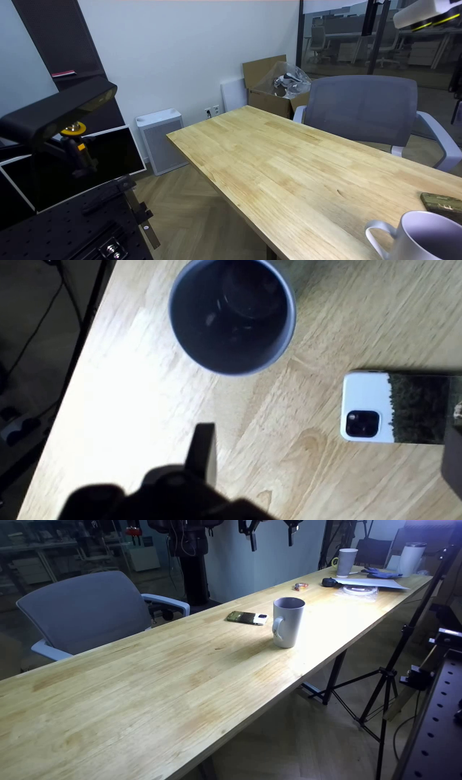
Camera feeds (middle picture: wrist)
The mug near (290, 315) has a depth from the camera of 0.272 m.
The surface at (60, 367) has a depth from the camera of 1.278 m.
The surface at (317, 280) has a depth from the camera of 0.381 m.
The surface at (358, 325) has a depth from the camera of 0.390 m.
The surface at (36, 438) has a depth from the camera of 1.389 m.
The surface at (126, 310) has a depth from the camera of 0.426 m.
